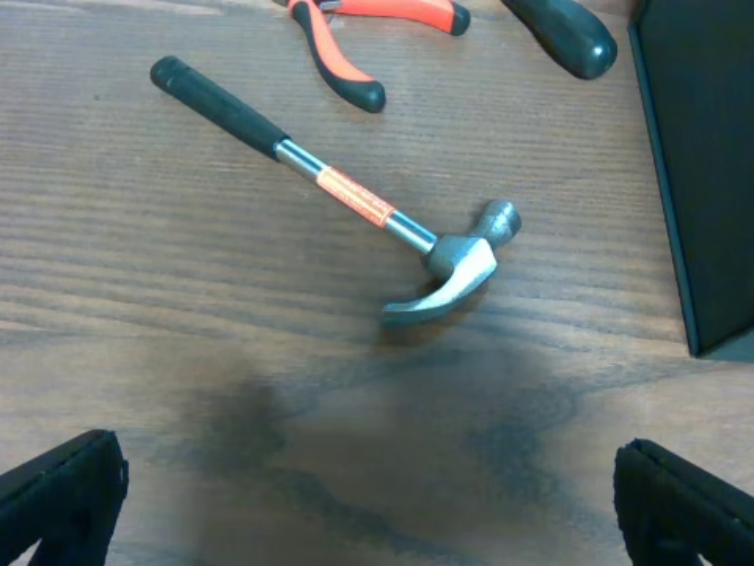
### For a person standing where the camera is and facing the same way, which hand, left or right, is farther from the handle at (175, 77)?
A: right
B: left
A

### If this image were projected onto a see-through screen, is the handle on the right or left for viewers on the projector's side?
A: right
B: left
B

